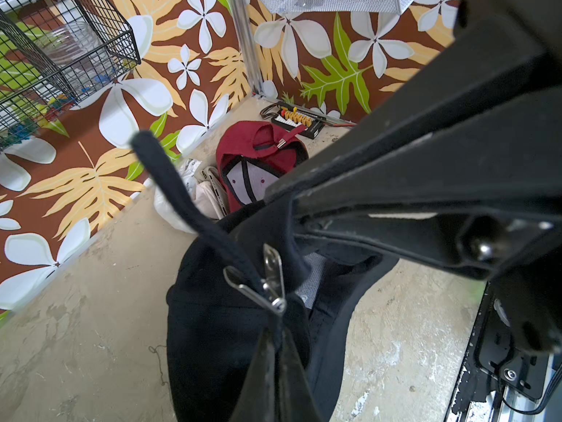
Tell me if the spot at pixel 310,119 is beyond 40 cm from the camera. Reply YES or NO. YES
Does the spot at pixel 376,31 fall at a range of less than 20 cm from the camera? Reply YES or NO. NO
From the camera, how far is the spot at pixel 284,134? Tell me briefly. I'd estimate 51.6 cm.
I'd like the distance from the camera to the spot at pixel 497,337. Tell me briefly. About 36.0 cm from the camera.
